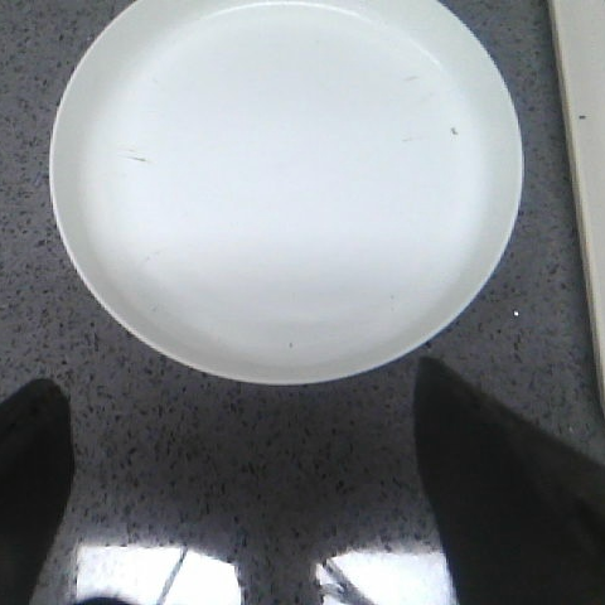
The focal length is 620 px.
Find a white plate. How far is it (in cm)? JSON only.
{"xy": [286, 175], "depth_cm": 25.8}
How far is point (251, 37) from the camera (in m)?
0.278
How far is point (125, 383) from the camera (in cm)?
24.0
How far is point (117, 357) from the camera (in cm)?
24.3
